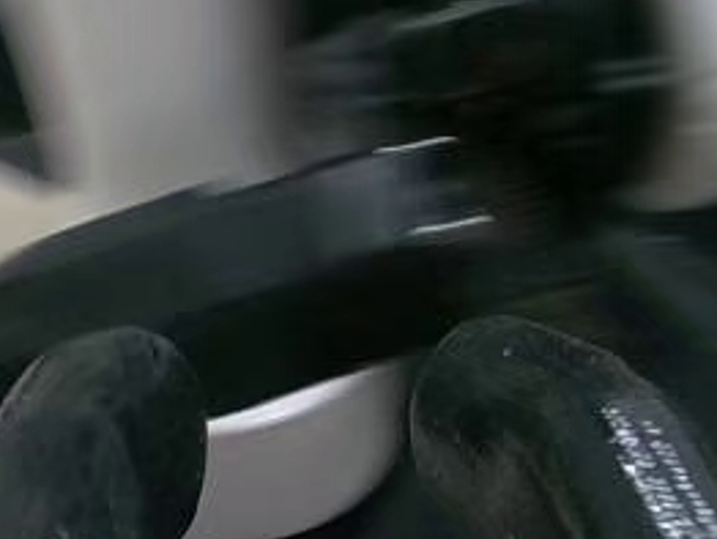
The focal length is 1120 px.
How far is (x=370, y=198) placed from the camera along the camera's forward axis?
0.11 m

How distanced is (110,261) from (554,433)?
5.1 cm

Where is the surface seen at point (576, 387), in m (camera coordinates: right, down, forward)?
(0.015, 0.008, 0.078)

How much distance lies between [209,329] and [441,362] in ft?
0.08

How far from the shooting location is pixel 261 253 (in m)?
0.10

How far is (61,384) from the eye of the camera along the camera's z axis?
3.28 inches

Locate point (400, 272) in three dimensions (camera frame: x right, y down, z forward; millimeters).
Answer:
(4, 0, 107)

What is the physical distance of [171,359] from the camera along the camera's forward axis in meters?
0.10

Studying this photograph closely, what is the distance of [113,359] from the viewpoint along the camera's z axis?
0.09 metres

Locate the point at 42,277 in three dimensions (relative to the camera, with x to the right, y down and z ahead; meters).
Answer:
(-0.032, 0.001, 0.111)

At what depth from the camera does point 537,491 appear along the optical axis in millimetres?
74

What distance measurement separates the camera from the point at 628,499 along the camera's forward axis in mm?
68

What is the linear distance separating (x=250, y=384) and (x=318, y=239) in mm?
17

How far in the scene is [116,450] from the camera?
0.08 metres

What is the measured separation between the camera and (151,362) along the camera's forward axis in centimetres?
9.3
